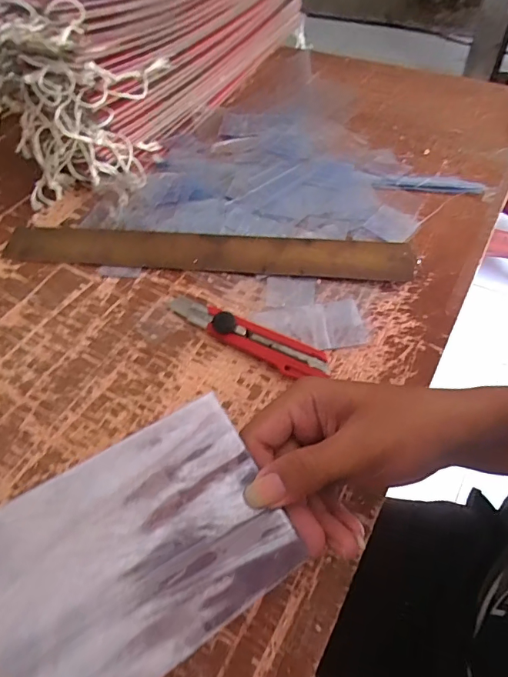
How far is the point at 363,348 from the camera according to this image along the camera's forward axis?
1.323ft

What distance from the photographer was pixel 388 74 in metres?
0.726

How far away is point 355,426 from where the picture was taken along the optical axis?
0.243 metres

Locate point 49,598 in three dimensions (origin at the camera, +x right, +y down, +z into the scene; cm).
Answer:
(-9.5, 12.1, 20.6)

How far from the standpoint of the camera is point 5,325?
1.410 ft

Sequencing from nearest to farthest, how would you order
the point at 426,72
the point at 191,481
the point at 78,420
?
the point at 191,481
the point at 78,420
the point at 426,72

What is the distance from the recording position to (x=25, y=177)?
580mm

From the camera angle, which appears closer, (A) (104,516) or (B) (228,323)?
(A) (104,516)

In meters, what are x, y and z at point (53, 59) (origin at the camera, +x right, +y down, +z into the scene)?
(-0.200, -0.278, 0.441)

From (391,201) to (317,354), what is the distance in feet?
0.815

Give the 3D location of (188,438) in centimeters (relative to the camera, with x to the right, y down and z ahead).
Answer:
(-3.7, 5.7, 25.1)

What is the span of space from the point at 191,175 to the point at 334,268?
8.74 inches

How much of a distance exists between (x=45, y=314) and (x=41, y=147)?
21.9 centimetres

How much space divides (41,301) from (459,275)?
425mm

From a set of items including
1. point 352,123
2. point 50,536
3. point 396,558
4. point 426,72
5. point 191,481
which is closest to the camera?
point 50,536

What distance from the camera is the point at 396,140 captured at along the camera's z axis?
0.614 meters

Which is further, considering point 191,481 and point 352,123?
point 352,123

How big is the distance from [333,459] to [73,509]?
13.6 cm

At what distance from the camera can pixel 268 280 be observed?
45.3 centimetres

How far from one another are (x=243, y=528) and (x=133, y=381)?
192mm

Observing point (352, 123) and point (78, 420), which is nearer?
point (78, 420)

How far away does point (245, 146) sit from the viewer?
0.576 meters

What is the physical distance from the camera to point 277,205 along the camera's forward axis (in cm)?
50.8
